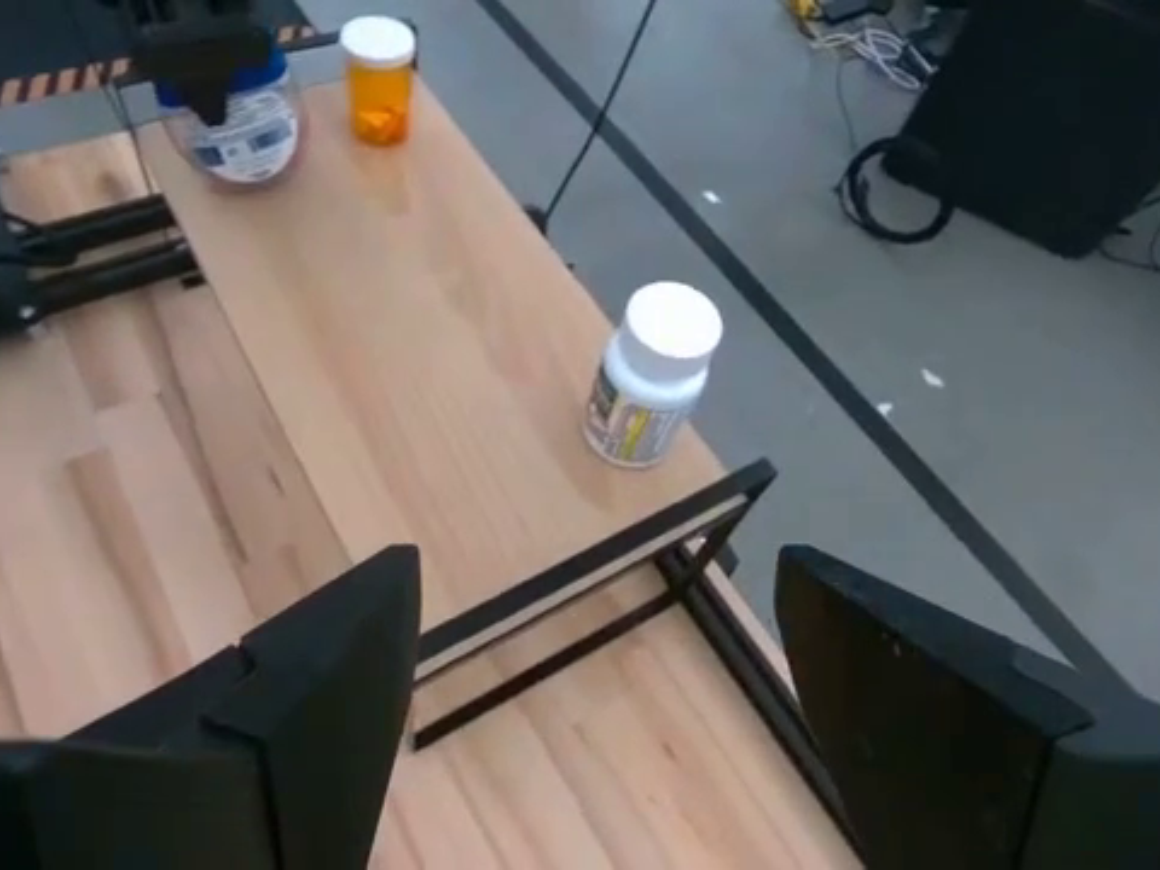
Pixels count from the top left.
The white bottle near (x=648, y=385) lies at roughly 0.360 m from the camera.
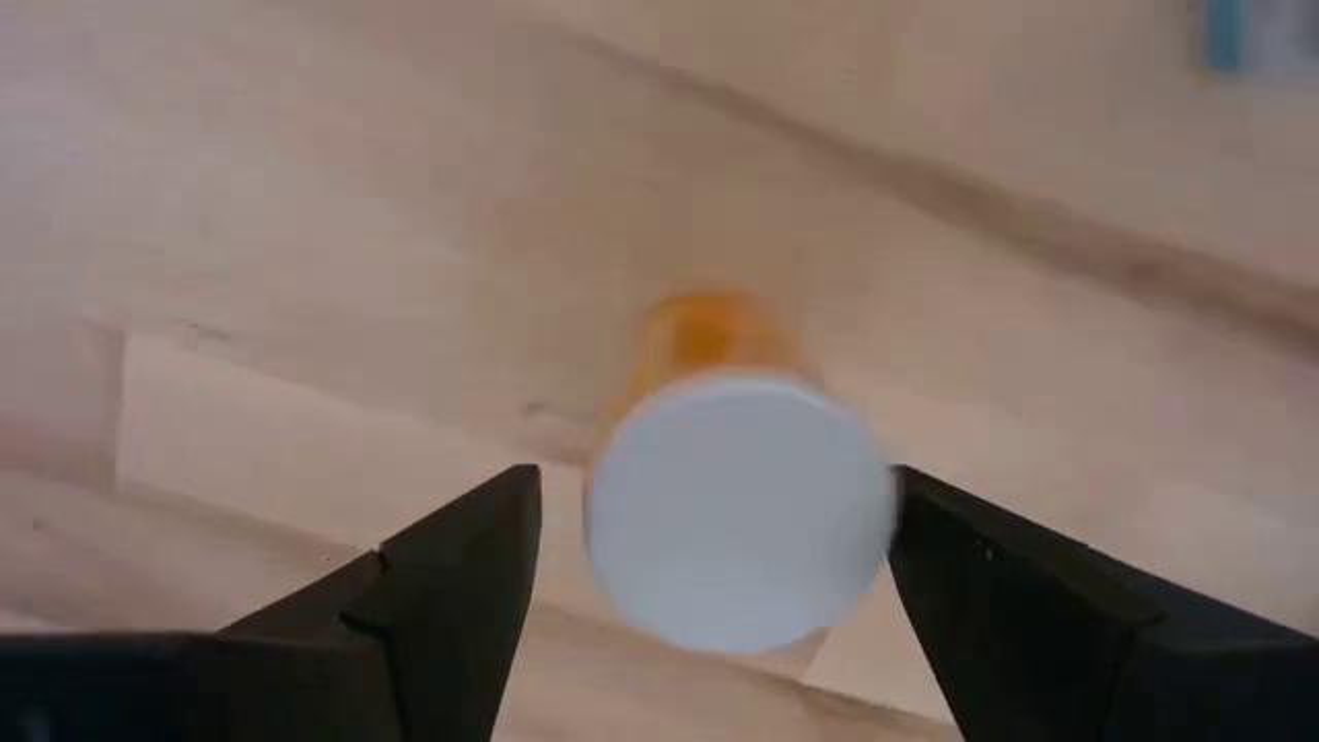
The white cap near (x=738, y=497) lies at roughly 0.092 m from the camera.
